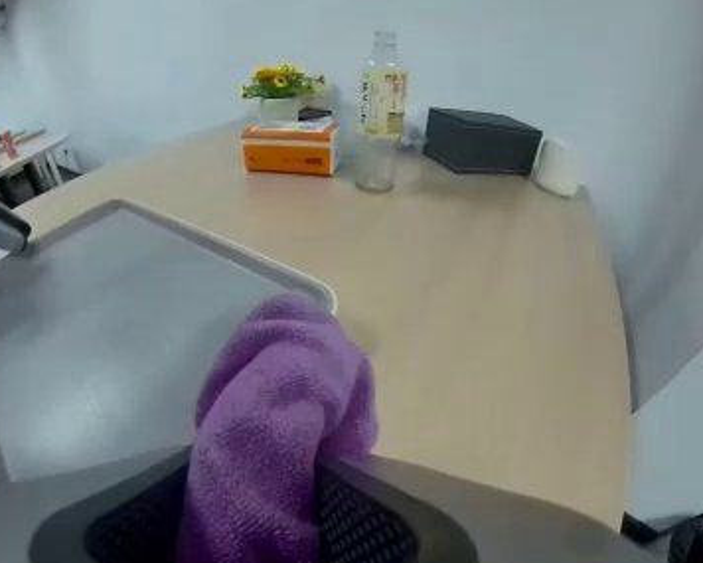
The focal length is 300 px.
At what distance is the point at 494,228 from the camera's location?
0.415 m

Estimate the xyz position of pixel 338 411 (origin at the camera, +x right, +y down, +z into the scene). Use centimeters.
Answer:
(-0.3, 4.5, 9.8)

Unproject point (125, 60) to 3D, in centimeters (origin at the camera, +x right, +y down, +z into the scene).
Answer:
(-110.4, -124.9, 109.1)

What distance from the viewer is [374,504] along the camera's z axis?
0.216 ft

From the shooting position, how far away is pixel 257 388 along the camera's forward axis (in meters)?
0.086

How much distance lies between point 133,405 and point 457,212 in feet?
1.471

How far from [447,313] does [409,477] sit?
20.6cm

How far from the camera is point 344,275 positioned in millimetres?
294

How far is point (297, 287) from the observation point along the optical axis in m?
0.241

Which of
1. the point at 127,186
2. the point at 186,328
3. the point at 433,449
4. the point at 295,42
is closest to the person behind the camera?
the point at 433,449

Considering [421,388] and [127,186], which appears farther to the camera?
[127,186]

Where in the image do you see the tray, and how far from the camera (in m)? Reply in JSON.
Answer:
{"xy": [105, 317], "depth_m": 0.198}

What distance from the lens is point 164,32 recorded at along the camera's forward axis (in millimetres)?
912

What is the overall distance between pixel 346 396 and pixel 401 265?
229mm

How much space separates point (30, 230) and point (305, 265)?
0.360m

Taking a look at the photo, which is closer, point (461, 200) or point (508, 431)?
point (508, 431)

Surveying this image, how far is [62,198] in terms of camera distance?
413 mm

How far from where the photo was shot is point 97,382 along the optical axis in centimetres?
15.3

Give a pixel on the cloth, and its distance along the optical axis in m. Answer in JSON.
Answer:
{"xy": [273, 477], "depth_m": 0.074}
